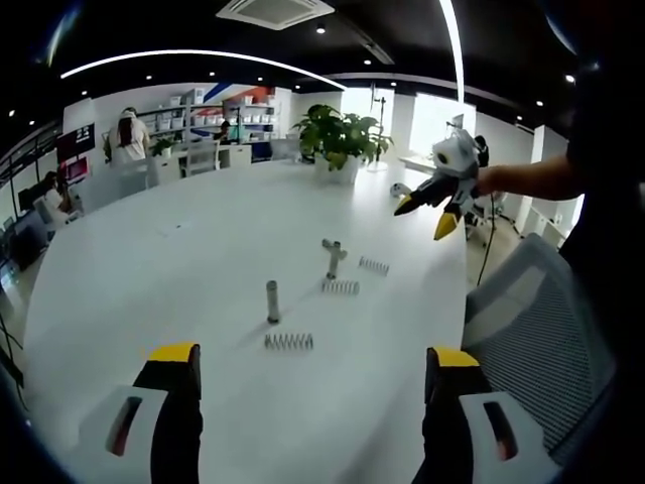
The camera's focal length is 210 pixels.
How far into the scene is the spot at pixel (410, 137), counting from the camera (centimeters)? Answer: 429.9 cm.
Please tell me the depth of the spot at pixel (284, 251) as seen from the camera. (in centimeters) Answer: 37.7 cm.
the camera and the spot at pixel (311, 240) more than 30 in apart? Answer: No.
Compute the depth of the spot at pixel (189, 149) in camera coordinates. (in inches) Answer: 86.7 in.
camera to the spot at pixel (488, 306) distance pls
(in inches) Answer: 9.8 in.
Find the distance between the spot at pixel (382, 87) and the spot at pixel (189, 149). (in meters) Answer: 4.871 m.
